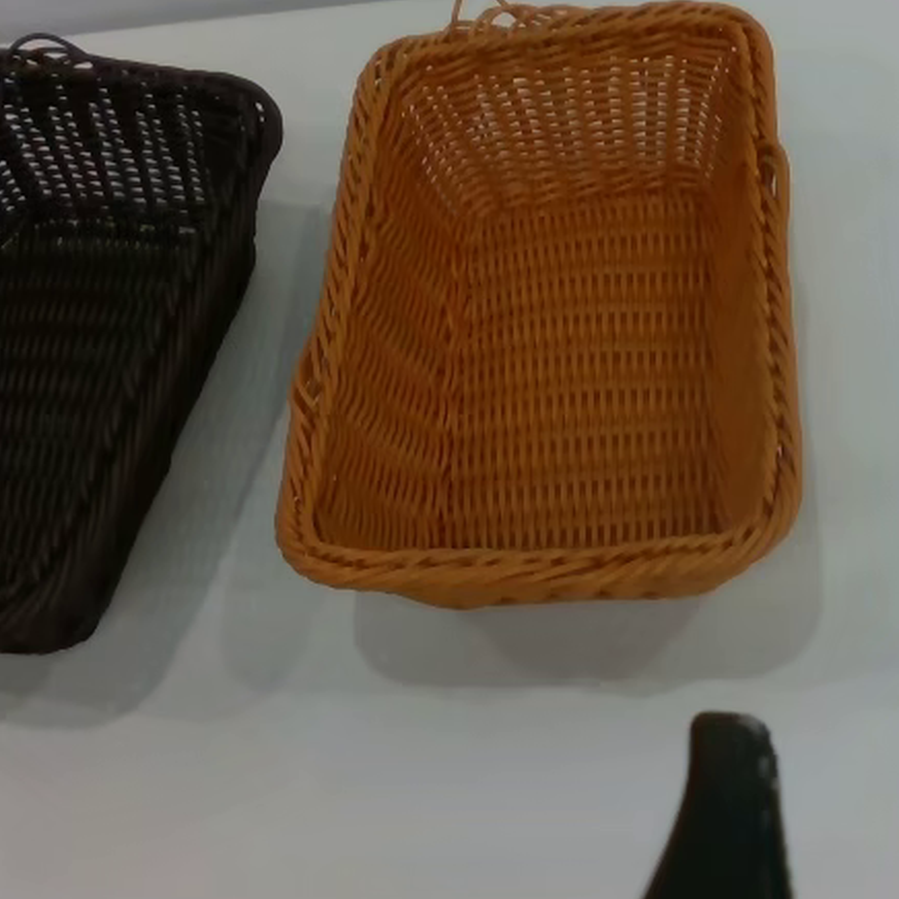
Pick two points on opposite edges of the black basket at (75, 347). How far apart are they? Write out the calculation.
Physical span ≈ 26.2 cm
Edge pixels: (111, 58), (111, 601)
Apparent span = 601 - 58 = 543 px
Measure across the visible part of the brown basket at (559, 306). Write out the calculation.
Physical span ≈ 19.2 cm
Edge pixels: (323, 290), (793, 317)
Apparent span = √((793 - 323)² + (317 - 290)²) = 471 px
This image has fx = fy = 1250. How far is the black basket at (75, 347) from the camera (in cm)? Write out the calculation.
Depth = focal length · physical span / apparent span = 1250 · 26.2 / 543 = 60.3 cm
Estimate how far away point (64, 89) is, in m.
0.619
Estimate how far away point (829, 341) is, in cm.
57.5
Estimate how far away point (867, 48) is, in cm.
66.8
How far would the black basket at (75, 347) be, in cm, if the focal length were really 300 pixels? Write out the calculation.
Depth = focal length · physical span / apparent span = 300 · 26.2 / 543 = 14.5 cm
